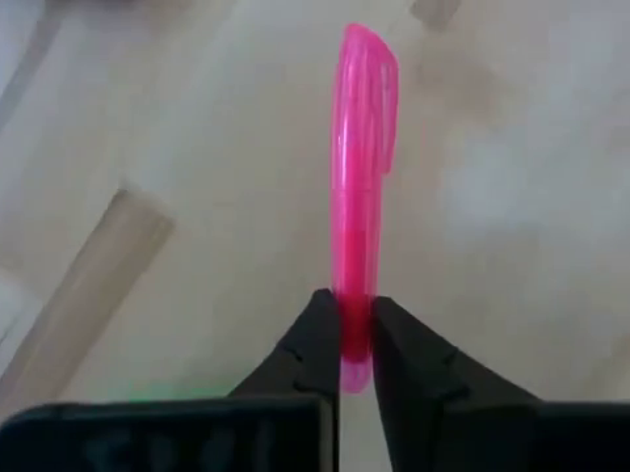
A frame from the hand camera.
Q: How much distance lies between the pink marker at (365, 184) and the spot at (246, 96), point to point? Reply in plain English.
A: I get 5.0 cm.
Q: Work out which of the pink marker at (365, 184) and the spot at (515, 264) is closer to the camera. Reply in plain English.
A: The pink marker at (365, 184) is closest.
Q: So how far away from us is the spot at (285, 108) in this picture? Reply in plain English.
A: 12.6 cm.
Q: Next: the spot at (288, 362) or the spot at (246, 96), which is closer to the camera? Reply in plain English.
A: The spot at (288, 362), I think.
